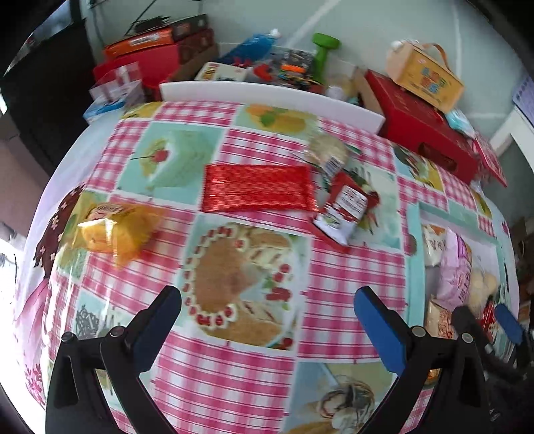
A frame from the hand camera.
What's nearer the camera in this picture, the red foil pack at [232, 187] or the puffy yellow bag? Answer in a sentence.
Answer:
Of the red foil pack at [232, 187] and the puffy yellow bag, nearest the camera position is the puffy yellow bag.
Give an estimate of the distance between the red foil pack at [232, 187] and the puffy yellow bag at [119, 229]. Report lengths in cm. Round it. Answer in a sentence.
Answer:
The distance separating the red foil pack at [232, 187] and the puffy yellow bag at [119, 229] is roughly 12 centimetres.
What is the true length of the red foil pack at [232, 187], not its size in pixels (cm)? Round it. Answer in a sentence.
Answer:
Along its longest axis, the red foil pack at [232, 187] measures 12 centimetres.
